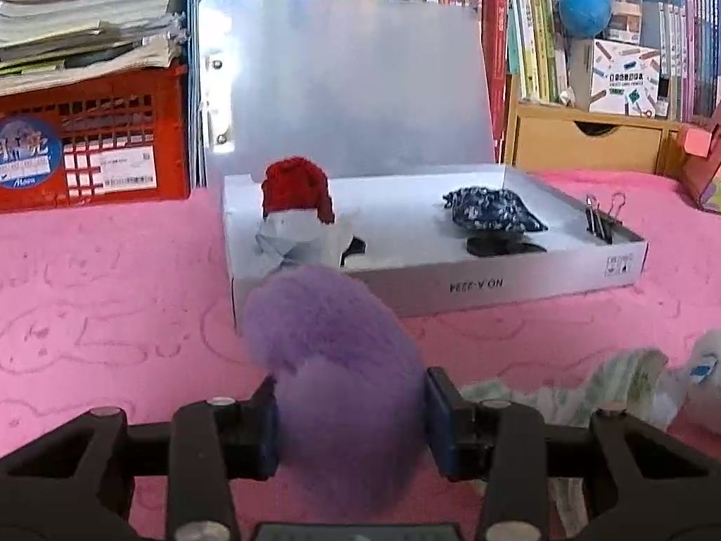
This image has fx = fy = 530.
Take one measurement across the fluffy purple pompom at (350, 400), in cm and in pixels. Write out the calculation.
Real size ~ 6.8 cm
Opposite edges: (304, 264), (387, 508)
Apparent size = sqrt((387 - 304)**2 + (508 - 264)**2) = 258 px
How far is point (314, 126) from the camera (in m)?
0.53
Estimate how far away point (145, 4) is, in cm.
44.0
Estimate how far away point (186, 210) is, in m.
0.49
